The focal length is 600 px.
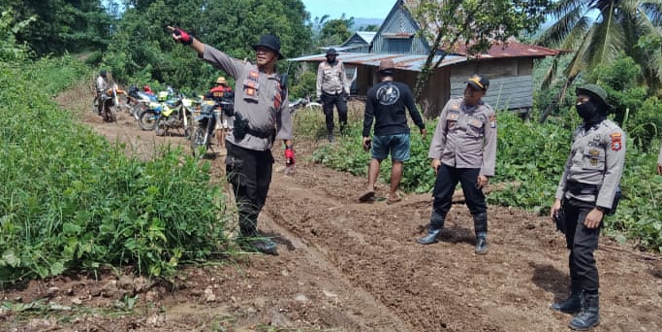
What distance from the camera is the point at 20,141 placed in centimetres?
548

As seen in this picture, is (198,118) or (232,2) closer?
(198,118)

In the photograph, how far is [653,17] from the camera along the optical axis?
948 inches

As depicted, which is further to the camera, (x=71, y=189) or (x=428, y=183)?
(x=428, y=183)

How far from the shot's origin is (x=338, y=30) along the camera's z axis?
48537 mm

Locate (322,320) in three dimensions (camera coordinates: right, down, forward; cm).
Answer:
(-6, 102, 397)

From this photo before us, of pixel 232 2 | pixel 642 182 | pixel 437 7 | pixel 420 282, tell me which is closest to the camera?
pixel 420 282

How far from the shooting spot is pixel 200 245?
177 inches

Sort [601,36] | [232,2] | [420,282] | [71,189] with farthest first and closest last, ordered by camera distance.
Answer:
[232,2] → [601,36] → [420,282] → [71,189]

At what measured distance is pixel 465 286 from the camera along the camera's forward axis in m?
4.90

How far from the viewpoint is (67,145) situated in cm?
538

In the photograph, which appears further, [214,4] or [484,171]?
[214,4]

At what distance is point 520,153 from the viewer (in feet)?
27.4

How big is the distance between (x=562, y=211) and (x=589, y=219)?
0.38m

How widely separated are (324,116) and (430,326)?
8.30 meters

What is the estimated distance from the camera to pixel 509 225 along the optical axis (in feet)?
21.7

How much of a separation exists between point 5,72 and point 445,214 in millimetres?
6387

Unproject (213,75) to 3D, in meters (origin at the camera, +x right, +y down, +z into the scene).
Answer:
(-5.72, -4.41, 28.77)

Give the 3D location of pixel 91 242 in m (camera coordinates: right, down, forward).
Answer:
(-1.60, 0.51, 3.87)

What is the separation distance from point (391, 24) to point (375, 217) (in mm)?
28650

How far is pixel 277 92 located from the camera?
490 cm

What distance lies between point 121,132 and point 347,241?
8.70 metres

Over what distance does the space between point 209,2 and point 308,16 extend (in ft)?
80.5
